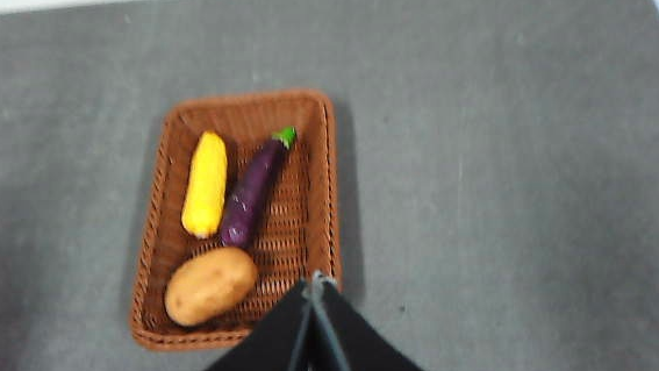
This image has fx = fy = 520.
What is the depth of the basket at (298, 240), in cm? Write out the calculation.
Actual size: about 19.1 cm
Edge pixels: (146, 223), (337, 215)
Apparent size = sqrt((337 - 146)^2 + (223 - 215)^2) = 191 px
Distance = focal length * actual size / apparent size = 520 * 19.1 / 191 = 52.0 cm
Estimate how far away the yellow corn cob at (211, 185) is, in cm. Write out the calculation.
Actual size: about 3.8 cm
Edge pixels: (189, 182), (224, 188)
Apparent size = sqrt((224 - 189)^2 + (188 - 182)^2) = 36 px
Distance = focal length * actual size / apparent size = 520 * 3.8 / 36 = 54.9 cm
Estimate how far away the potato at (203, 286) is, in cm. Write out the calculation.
Actual size: about 8.8 cm
Edge pixels: (165, 304), (255, 264)
Apparent size = sqrt((255 - 165)^2 + (304 - 264)^2) = 98 px
Distance = focal length * actual size / apparent size = 520 * 8.8 / 98 = 46.7 cm
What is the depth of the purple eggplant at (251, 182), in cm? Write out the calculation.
Actual size: about 3.2 cm
Edge pixels: (241, 178), (269, 190)
Apparent size = sqrt((269 - 241)^2 + (190 - 178)^2) = 30 px
Distance = focal length * actual size / apparent size = 520 * 3.2 / 30 = 55.5 cm
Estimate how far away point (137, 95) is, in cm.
69.9
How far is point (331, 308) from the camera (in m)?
0.110
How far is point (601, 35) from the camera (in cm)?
67.2
